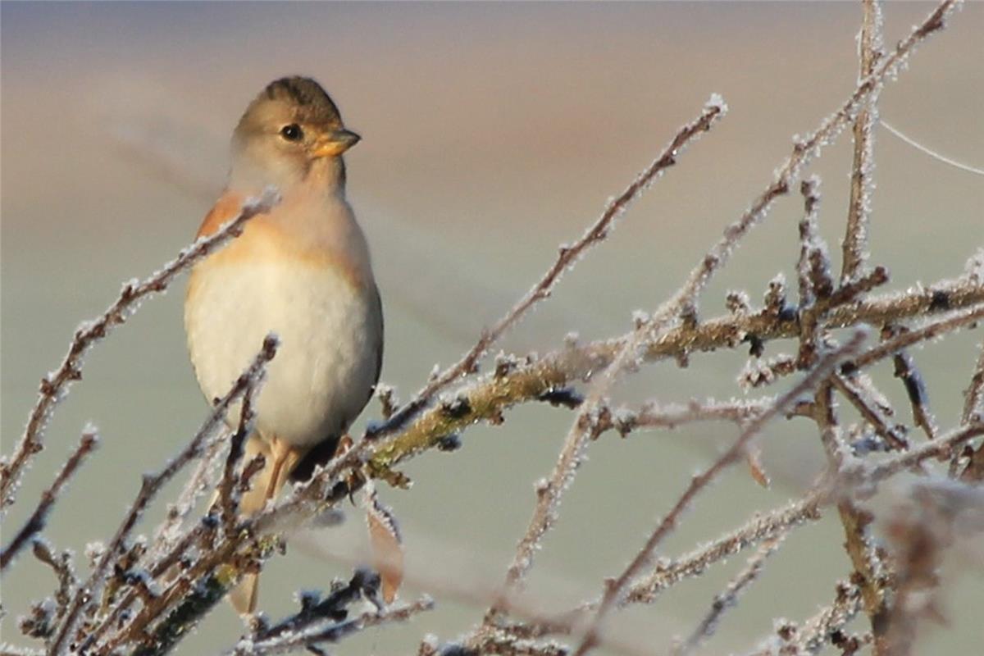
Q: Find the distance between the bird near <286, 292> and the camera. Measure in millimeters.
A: 638 mm
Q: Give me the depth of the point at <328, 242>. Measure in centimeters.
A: 65.5 cm
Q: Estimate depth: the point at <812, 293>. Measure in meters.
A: 0.457 m
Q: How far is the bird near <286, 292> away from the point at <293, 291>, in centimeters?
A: 0.2 cm
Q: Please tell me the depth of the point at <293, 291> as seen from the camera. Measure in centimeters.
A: 63.8 cm
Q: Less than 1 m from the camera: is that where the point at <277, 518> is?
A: yes
